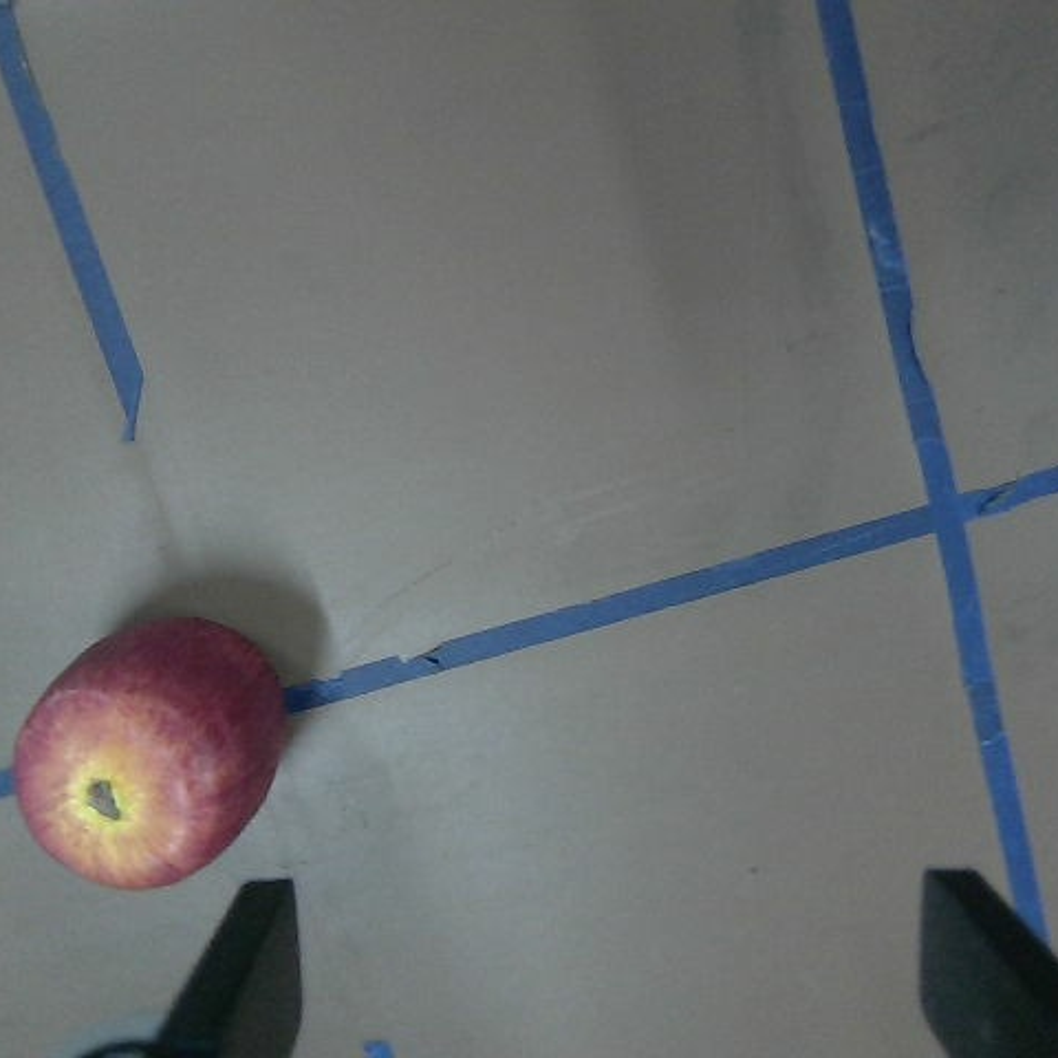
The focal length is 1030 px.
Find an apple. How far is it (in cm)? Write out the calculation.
Pixel: (148, 754)
Edge pixels: (58, 678), (248, 821)
Apparent size = √((248 − 58)² + (821 − 678)²) = 238 px
Actual size ≈ 6.8 cm
Depth = focal length × actual size / apparent size = 1030 × 6.8 / 238 = 29.4 cm
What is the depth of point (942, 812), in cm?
36.4
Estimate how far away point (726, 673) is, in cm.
35.1
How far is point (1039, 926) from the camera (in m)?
0.375
